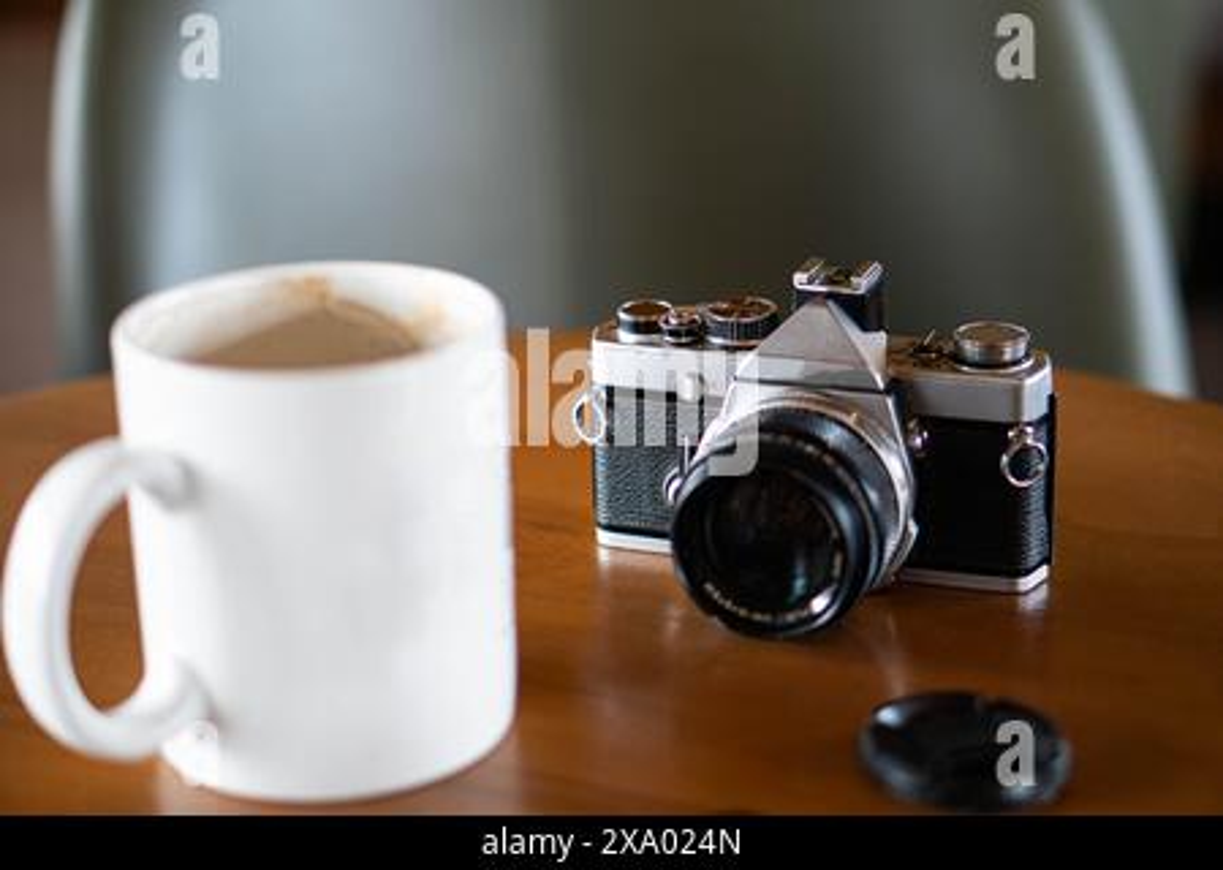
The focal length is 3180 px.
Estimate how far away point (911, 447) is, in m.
0.880
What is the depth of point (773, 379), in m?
0.869
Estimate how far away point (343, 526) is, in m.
0.750
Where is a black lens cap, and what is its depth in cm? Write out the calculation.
Pixel: (966, 751)
Endpoints: (860, 740), (1069, 765)
Size in pixels = √((1069 − 860)² + (765 − 740)²) = 210 px
Actual size ≈ 5.2 cm
Depth = focal length × actual size ÷ size in pixels = 3180 × 5.2 ÷ 210 = 78.7 cm
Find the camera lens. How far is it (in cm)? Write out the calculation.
Pixel: (786, 523)
Endpoints: (702, 607), (865, 441)
Size in pixels = √((865 − 702)² + (607 − 441)²) = 233 px
Actual size ≈ 6.2 cm
Depth = focal length × actual size ÷ size in pixels = 3180 × 6.2 ÷ 233 = 84.6 cm
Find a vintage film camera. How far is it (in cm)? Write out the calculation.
Pixel: (822, 449)
Endpoints: (582, 428), (1050, 471)
Size in pixels = √((1050 − 582)² + (471 − 428)²) = 470 px
Actual size ≈ 12.8 cm
Depth = focal length × actual size ÷ size in pixels = 3180 × 12.8 ÷ 470 = 86.6 cm
